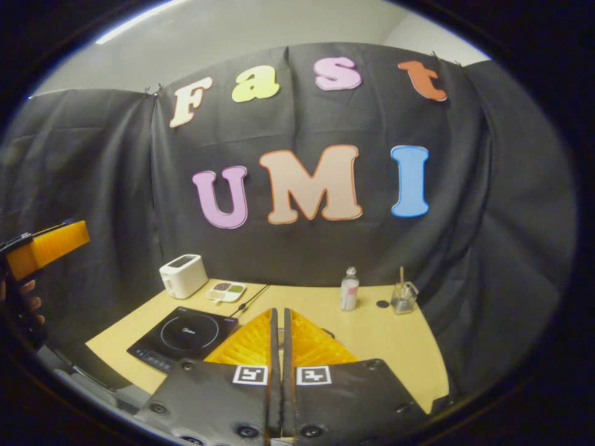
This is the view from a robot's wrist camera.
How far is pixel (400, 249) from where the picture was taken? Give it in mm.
Approximately 760 mm
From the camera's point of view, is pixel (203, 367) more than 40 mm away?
Yep
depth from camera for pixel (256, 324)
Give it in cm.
Approximately 11.1 cm
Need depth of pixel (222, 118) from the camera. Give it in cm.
Approximately 73.1 cm
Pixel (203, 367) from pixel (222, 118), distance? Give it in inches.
Approximately 37.4 in
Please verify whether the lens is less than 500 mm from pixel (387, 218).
Nope
